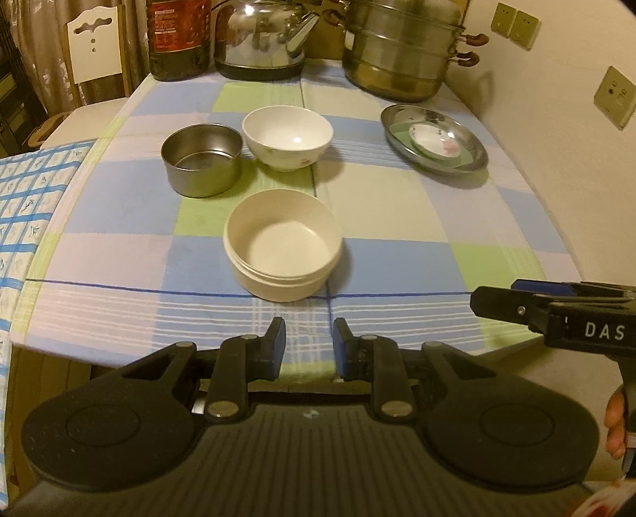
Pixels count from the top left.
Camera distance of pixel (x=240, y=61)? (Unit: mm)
549 mm

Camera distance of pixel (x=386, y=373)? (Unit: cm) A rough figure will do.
8 cm

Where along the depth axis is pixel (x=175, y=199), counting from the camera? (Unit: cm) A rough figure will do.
35 cm

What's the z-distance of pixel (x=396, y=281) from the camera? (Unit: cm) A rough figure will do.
32 cm

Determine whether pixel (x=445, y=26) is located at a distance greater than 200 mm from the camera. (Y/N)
Y

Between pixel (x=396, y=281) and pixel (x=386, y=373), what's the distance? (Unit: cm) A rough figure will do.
26 cm

